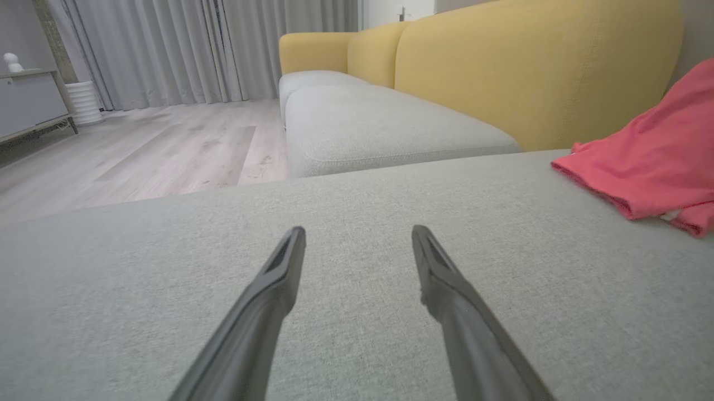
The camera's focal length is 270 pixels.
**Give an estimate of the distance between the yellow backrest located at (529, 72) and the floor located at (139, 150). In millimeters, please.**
2122

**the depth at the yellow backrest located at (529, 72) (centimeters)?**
66

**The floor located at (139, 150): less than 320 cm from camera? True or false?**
true

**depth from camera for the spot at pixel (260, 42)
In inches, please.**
120

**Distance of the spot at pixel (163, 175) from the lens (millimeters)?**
1347

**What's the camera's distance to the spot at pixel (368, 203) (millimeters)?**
292

